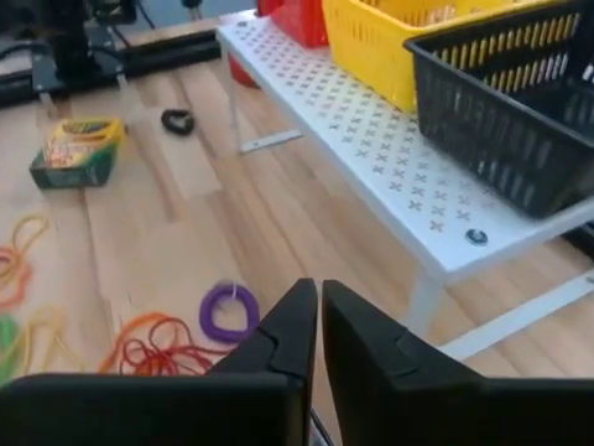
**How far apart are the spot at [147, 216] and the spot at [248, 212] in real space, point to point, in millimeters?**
About 100mm apart.

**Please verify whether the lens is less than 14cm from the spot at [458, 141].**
No

